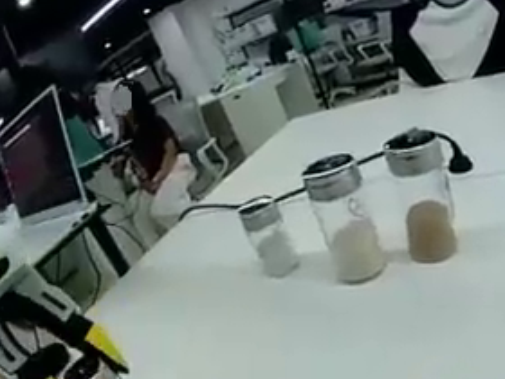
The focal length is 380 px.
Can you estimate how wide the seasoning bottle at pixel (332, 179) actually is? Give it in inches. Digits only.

1.8

